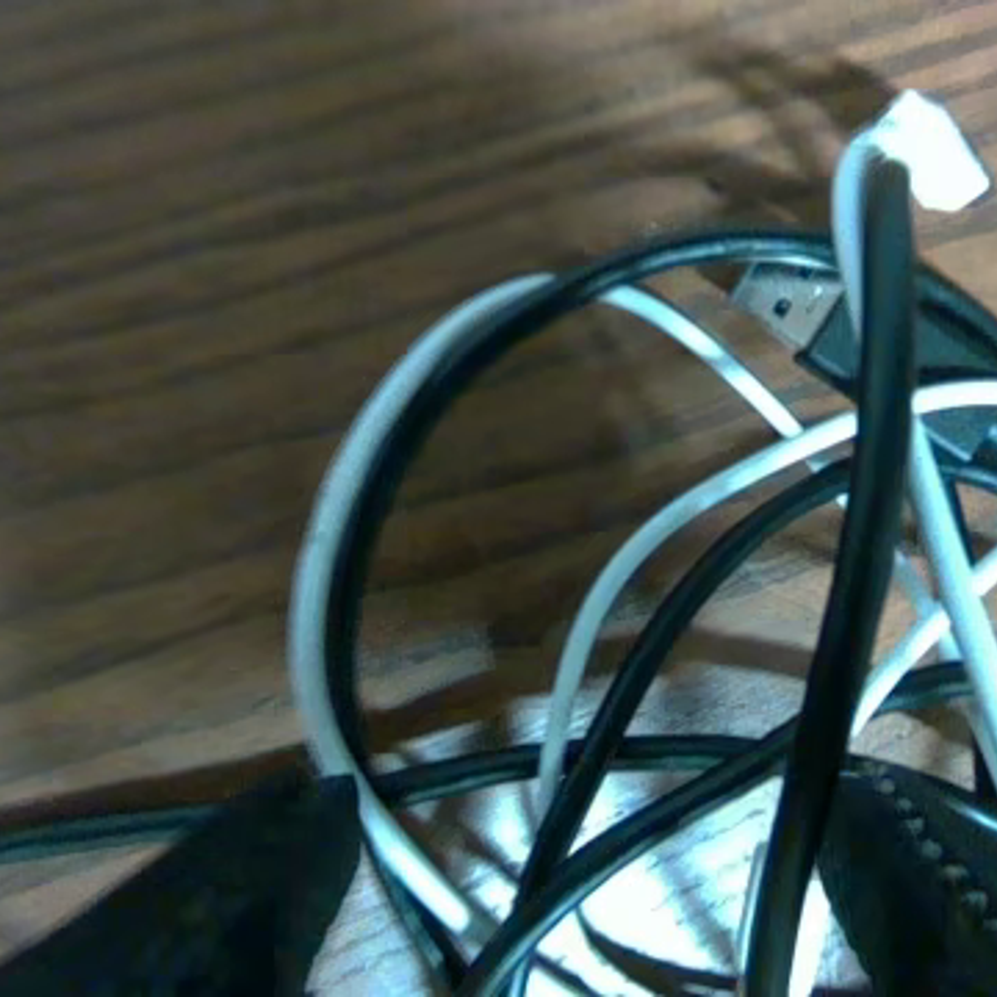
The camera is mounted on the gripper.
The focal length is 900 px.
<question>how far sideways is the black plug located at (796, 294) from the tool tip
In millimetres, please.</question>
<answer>right 30</answer>
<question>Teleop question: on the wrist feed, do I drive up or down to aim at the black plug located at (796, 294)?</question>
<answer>up</answer>
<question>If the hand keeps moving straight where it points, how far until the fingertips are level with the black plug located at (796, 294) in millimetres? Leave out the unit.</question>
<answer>58</answer>
